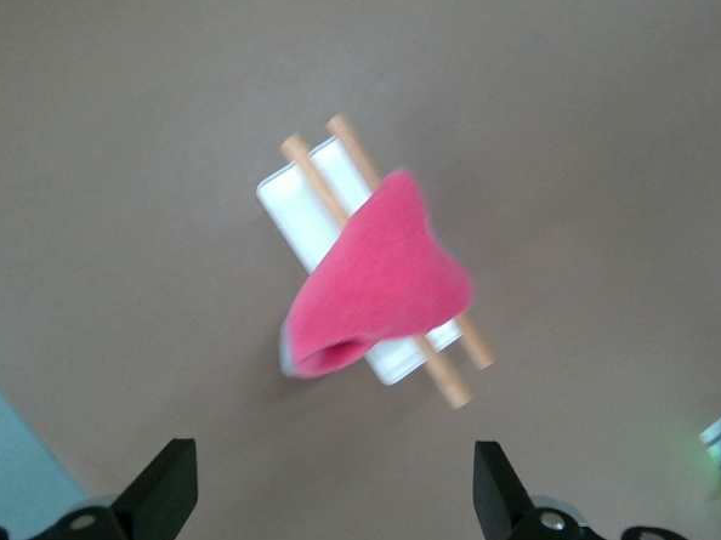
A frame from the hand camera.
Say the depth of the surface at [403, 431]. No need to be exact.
Its depth is about 48 centimeters.
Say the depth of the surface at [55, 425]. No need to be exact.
Its depth is about 42 centimeters.
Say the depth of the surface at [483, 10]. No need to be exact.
Its depth is about 47 centimeters.
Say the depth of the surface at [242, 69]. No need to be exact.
Its depth is about 44 centimeters.
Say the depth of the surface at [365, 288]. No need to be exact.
Its depth is about 32 centimeters.
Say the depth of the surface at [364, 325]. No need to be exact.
Its depth is about 32 centimeters.
